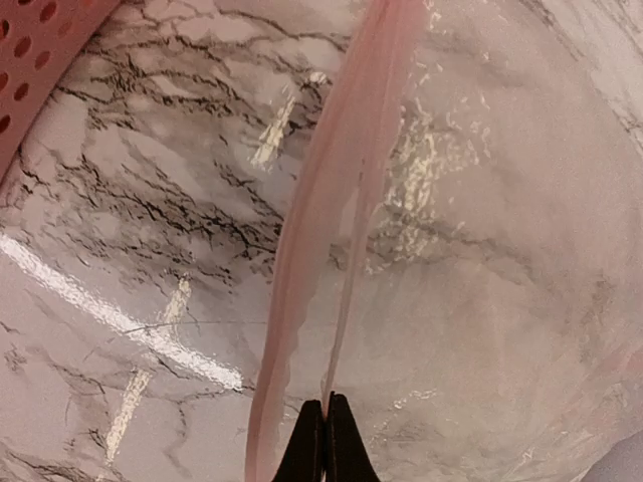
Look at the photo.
Question: Where along the depth axis is the spot at (132, 363), counting from the camera?
Answer: About 13.8 cm

Question: Where along the depth axis is the spot at (199, 343), counting from the camera?
Answer: About 14.4 cm

Question: Where along the depth axis is the spot at (307, 446), counting from the camera?
Answer: About 7.1 cm

